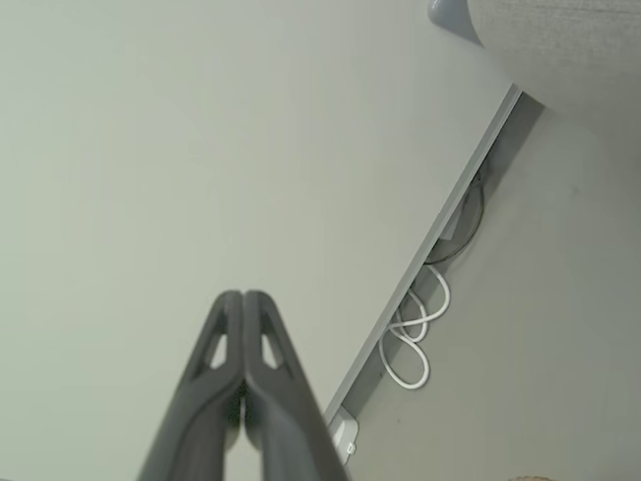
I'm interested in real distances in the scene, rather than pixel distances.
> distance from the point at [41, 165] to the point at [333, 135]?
Roughly 38.7 cm.
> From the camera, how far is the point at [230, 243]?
Close to 69.5 cm.
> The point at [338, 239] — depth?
I'd estimate 73.7 cm.
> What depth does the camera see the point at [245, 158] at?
It's 65.3 cm away.
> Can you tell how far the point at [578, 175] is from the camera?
67.3 cm from the camera.
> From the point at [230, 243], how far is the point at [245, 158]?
Roughly 12.6 cm in a straight line.
